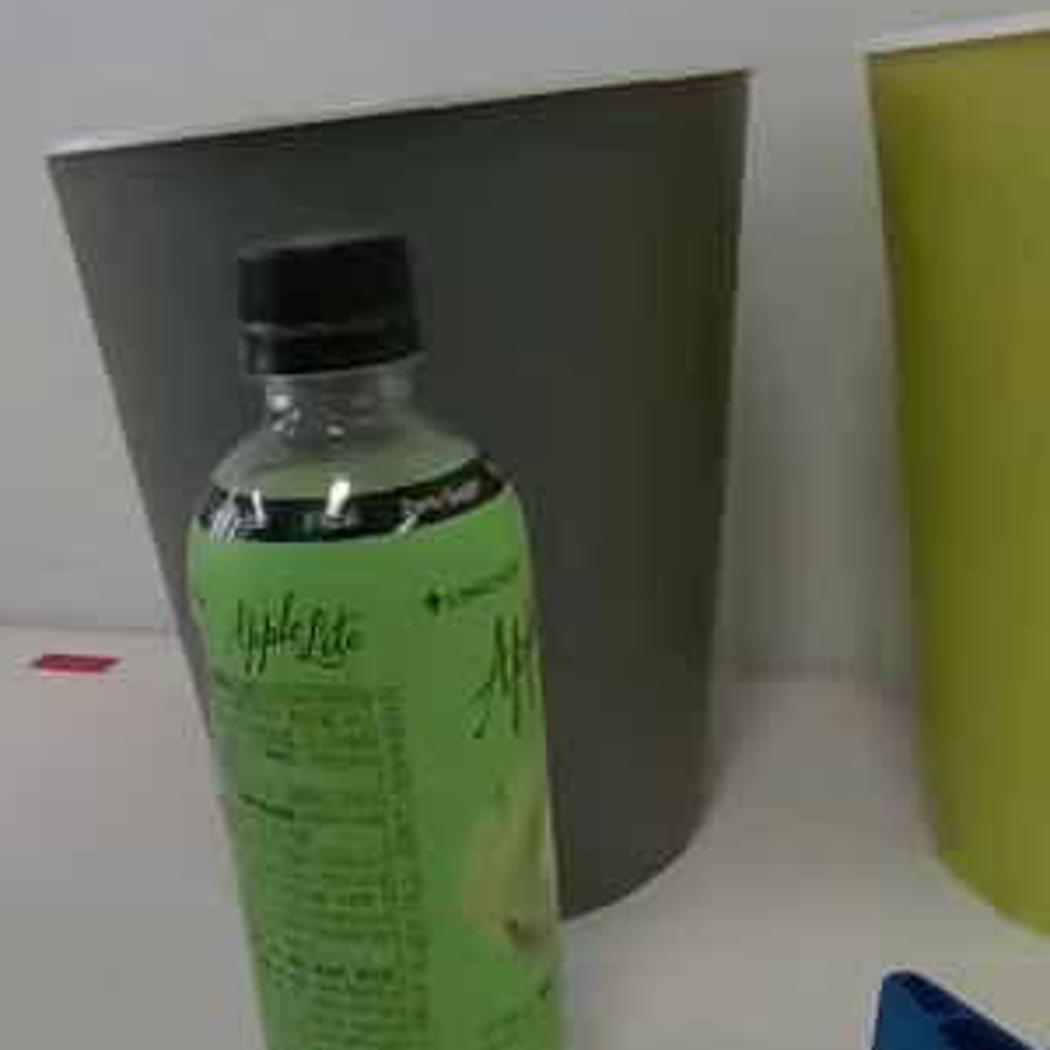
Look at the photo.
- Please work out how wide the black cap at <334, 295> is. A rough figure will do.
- about 3 centimeters
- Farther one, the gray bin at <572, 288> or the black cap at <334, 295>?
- the gray bin
